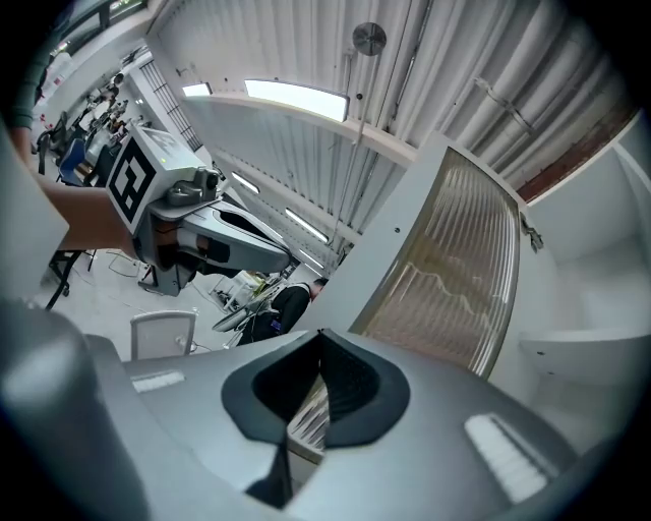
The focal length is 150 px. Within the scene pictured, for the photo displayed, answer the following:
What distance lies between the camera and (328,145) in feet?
5.321

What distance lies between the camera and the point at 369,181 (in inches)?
68.42

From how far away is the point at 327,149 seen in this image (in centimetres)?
168.8

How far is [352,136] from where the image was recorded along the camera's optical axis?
113.2 cm

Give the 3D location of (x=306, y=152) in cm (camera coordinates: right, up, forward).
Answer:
(-26.8, 147.9, 193.2)

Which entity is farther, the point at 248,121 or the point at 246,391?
the point at 248,121

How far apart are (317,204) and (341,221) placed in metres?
0.595

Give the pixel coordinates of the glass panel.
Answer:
(449, 265)

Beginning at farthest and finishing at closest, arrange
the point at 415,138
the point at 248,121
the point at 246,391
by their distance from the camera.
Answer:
the point at 248,121, the point at 415,138, the point at 246,391

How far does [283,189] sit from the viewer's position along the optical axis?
314.4 cm

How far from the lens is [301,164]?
2.239 meters

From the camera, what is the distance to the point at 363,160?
1.518 meters

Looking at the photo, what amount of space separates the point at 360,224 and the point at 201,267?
2.690m

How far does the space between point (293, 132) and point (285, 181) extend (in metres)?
1.362

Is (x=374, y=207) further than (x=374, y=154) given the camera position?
Yes

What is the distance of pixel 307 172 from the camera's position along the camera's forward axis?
7.645ft

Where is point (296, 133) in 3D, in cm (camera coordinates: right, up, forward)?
(-38.8, 163.8, 172.0)

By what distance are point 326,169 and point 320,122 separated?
2.824 feet
